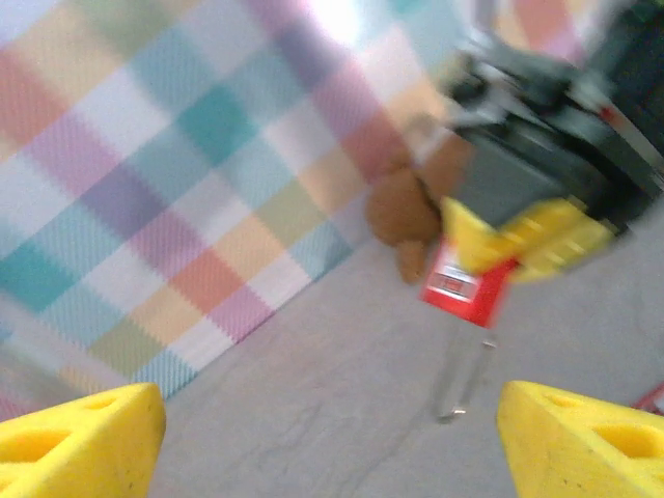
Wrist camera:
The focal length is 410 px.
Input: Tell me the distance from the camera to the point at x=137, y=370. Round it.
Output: about 69 centimeters
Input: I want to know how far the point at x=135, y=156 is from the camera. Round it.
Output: about 57 centimeters
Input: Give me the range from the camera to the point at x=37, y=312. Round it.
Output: about 61 centimeters
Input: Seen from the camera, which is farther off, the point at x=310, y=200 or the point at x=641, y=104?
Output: the point at x=310, y=200
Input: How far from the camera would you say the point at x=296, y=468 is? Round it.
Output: about 46 centimeters
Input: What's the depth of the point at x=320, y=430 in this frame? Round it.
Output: about 48 centimeters
